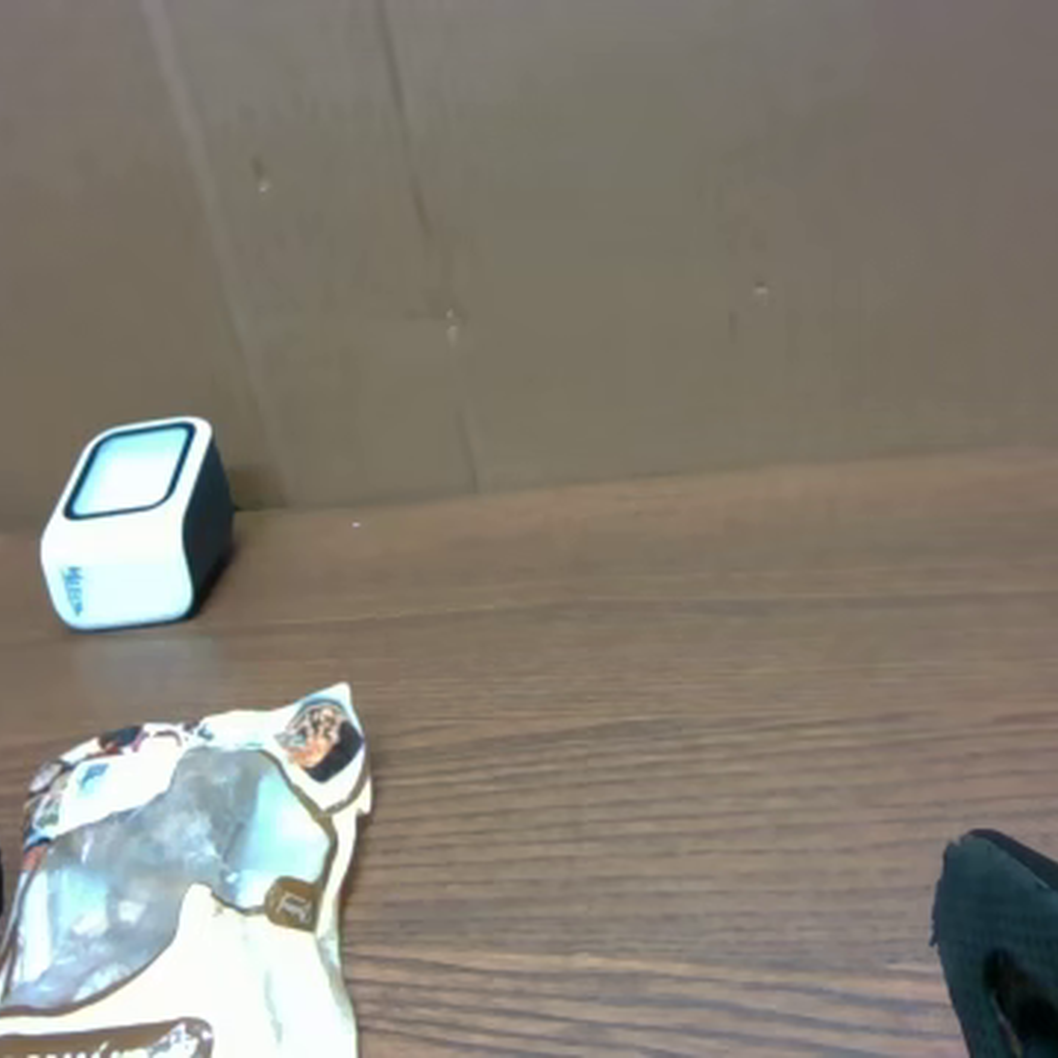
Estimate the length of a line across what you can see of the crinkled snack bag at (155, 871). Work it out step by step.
True size ≈ 12.5 cm
Endpoints: (22, 871), (345, 871)
Size in the image = 345 - 22 = 323 px
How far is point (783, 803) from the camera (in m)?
0.348
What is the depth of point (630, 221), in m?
0.564
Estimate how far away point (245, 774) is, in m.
0.372
